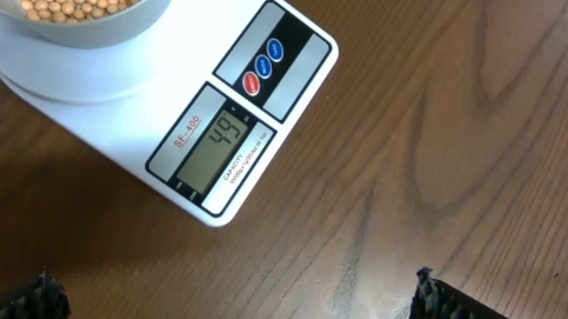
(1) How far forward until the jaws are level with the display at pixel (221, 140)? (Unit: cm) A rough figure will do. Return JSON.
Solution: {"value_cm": 15}
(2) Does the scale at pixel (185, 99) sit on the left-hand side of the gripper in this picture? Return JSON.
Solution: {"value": true}
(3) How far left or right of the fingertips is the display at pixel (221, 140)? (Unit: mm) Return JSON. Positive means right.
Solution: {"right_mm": -12}
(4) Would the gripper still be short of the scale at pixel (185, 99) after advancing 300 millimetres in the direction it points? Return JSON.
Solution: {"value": false}
